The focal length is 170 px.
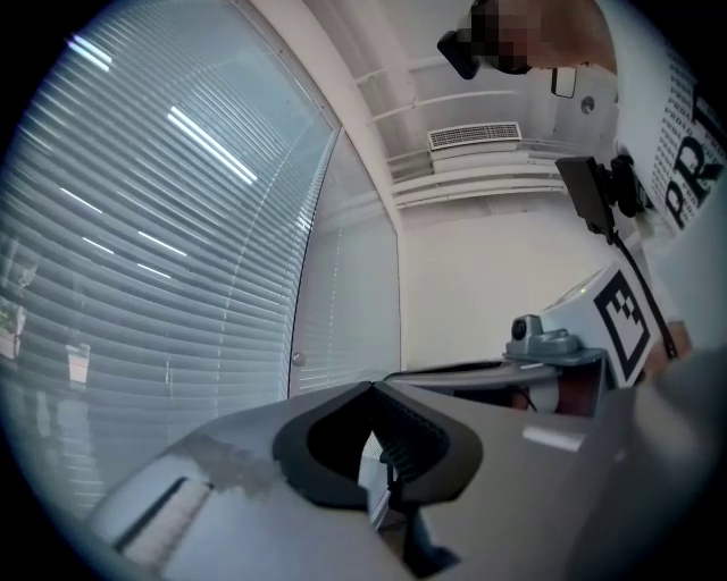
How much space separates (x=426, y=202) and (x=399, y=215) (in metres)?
0.397

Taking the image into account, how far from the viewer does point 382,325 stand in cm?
107.9

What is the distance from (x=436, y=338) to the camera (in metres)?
1.540

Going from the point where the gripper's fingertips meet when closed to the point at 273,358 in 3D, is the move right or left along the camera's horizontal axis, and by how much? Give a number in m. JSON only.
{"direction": "left", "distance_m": 0.226}

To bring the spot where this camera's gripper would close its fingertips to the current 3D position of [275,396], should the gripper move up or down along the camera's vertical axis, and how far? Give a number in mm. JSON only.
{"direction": "down", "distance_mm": 192}

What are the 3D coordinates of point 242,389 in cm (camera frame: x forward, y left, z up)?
(27.2, 25.0, -19.7)

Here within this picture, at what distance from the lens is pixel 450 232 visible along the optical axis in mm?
1870

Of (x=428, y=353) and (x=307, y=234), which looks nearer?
(x=307, y=234)

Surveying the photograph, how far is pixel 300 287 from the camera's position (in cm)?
45.6

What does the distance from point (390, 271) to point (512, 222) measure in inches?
68.09

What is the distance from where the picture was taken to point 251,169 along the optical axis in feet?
1.063

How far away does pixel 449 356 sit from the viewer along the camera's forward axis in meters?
1.448

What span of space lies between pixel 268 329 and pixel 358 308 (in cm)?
47.7

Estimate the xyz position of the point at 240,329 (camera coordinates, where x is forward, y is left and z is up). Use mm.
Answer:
(297, 257, -77)

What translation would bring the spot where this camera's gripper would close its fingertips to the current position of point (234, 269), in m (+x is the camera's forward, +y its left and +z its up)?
(0.188, 0.278, 0.099)

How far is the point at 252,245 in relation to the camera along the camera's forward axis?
13.43 inches

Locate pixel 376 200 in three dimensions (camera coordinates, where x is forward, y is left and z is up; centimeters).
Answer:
(127.3, -7.7, 73.6)

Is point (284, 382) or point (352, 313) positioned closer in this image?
point (284, 382)

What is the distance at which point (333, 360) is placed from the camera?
1.859 ft

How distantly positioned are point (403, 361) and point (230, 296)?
1.473m

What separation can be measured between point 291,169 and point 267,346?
1.721 feet

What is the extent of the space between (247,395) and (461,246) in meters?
2.114

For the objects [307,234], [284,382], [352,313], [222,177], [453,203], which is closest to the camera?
[222,177]

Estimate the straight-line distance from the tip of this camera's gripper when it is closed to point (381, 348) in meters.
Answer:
0.943

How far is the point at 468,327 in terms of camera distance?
1.475 m

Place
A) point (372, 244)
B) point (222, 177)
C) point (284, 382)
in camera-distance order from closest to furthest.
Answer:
point (222, 177) < point (284, 382) < point (372, 244)

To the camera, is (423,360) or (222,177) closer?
(222,177)
